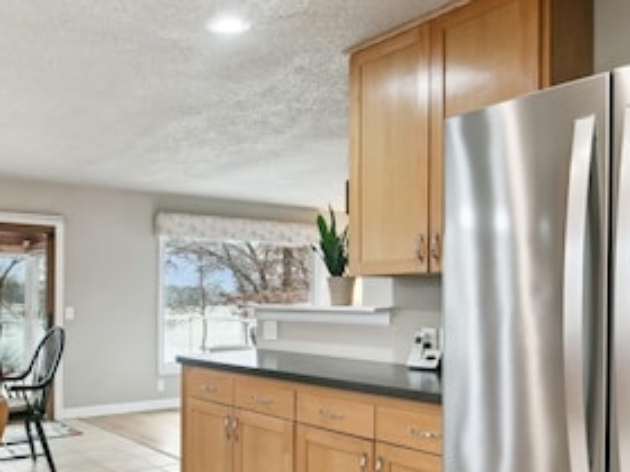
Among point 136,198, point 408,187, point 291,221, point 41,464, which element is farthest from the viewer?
point 291,221

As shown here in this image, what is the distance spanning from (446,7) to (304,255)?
5.75 metres

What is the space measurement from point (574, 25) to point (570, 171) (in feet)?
3.46

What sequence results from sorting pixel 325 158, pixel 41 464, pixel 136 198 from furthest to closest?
1. pixel 136 198
2. pixel 325 158
3. pixel 41 464

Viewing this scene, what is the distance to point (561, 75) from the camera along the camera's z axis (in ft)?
8.54

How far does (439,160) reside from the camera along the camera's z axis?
2.80m

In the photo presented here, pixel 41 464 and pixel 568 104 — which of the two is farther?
pixel 41 464

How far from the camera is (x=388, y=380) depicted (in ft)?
8.50

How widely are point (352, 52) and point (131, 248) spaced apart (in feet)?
13.4

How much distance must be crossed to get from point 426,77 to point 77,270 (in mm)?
4426

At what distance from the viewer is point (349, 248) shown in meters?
3.13

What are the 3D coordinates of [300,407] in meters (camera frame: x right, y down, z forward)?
(-0.08, 0.74, 2.80)

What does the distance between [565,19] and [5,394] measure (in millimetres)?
3589

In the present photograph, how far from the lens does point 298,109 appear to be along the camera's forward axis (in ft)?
13.5

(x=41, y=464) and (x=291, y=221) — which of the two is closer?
(x=41, y=464)

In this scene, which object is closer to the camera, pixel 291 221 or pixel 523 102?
pixel 523 102

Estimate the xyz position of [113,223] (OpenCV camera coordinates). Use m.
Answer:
(-2.08, -0.13, 6.47)

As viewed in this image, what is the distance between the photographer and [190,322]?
7.20 meters

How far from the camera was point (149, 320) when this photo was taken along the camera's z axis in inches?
265

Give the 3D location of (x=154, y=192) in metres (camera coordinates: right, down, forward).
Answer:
(-1.72, -0.46, 6.76)

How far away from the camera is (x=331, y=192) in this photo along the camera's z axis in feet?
24.0

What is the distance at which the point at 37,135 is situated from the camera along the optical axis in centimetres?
430

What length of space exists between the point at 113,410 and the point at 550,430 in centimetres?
538
